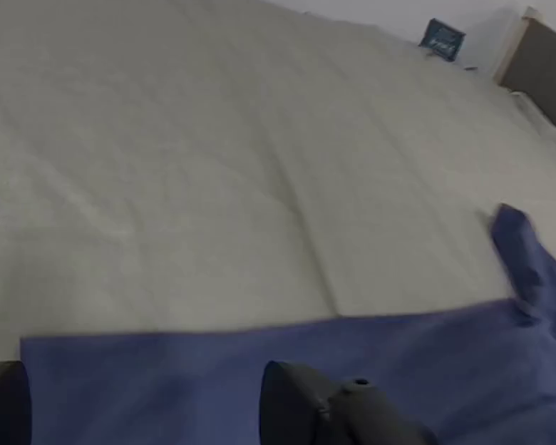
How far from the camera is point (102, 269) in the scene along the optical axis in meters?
0.224

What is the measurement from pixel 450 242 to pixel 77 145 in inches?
14.90

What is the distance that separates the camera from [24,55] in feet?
1.115

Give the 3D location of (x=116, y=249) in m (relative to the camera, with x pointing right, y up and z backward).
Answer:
(-0.100, -0.018, -0.238)

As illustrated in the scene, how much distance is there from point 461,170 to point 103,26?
0.548 metres

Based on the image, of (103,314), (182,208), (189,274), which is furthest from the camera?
(182,208)

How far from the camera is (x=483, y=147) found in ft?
2.329

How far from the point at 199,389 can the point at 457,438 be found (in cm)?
19.9

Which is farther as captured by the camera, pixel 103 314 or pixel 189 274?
pixel 189 274

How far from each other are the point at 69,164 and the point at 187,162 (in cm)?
9.7

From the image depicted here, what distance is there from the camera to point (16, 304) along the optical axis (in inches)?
7.20

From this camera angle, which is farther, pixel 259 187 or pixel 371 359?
pixel 259 187

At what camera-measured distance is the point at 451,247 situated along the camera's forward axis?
413 mm

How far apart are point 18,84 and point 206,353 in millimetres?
297

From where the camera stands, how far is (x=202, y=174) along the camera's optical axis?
12.72 inches

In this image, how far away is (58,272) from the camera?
209mm

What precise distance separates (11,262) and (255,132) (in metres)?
0.271

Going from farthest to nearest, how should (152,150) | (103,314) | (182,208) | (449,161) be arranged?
(449,161) → (152,150) → (182,208) → (103,314)

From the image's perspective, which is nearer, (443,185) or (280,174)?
(280,174)

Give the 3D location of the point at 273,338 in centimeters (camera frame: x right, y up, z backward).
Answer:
(0.0, -7.0, -24.4)

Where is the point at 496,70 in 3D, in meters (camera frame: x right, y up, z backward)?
(0.886, 0.539, -1.400)

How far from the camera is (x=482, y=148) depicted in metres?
0.700

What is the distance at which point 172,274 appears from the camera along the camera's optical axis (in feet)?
0.805
